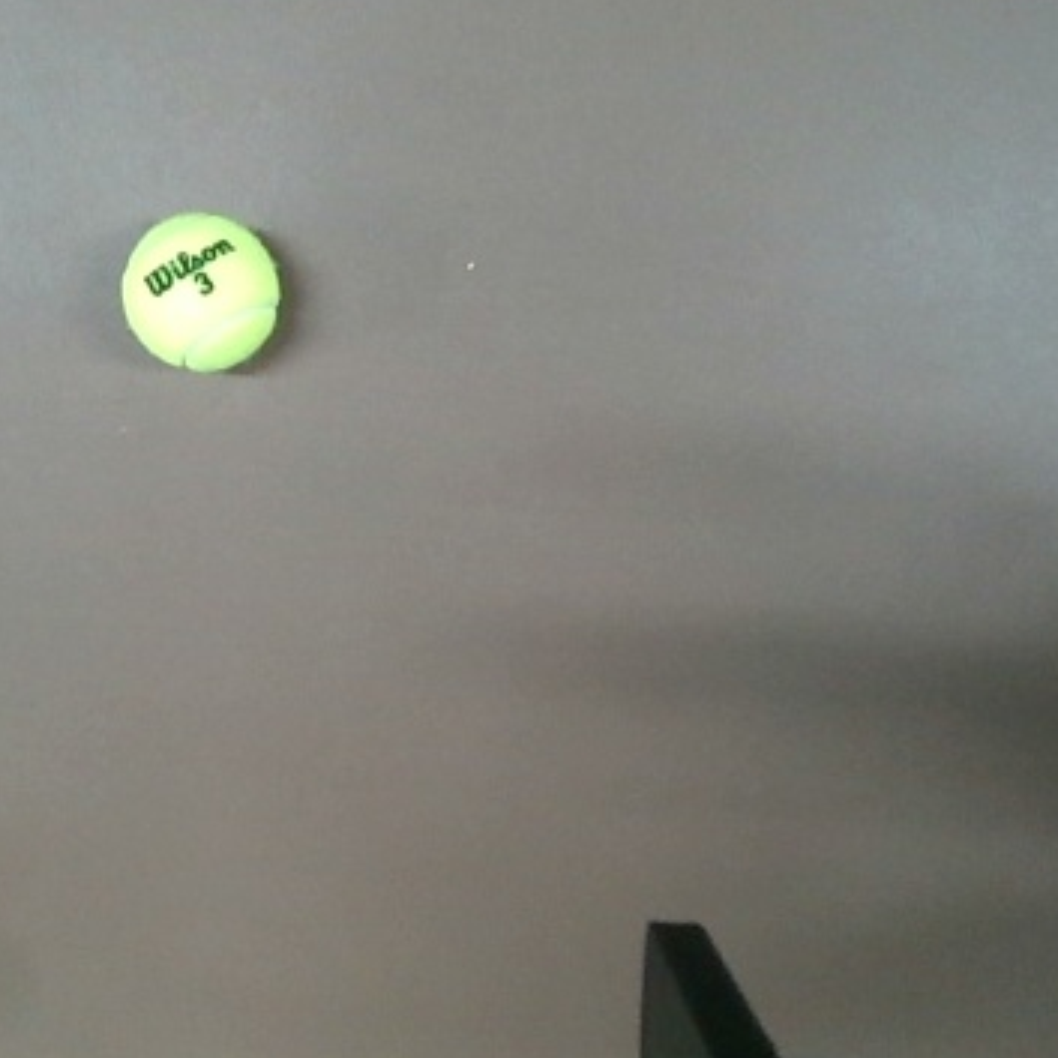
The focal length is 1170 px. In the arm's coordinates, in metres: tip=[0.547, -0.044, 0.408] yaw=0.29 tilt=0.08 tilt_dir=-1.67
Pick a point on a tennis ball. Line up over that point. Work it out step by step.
Tennis ball: pixel (202, 280)
Going straight down, the gripper lands at: (381, 537)
Error right in the picture ≈ -0.072 m
Error up in the picture ≈ 0.120 m
Picture right, in the arm's axes = (cos(yaw), sin(yaw)) = (cos(0.29), sin(0.29)) = (0.958, 0.286)
Picture up, in the arm's axes = (-sin(yaw), cos(yaw)) = (-0.286, 0.958)
Move = error right × picture right + error up × picture up = -0.072 × (0.958, 0.286) + 0.120 × (-0.286, 0.958) = (-0.103, 0.094) m
Target = tip + move = (0.547, -0.044) + (-0.103, 0.094) = (0.444, 0.050) m
Distance to move = √((-0.103)² + 0.094²) = 0.139 m
Already lined up (within 0.02 m)? 0.139 ≥ 0.02, so no
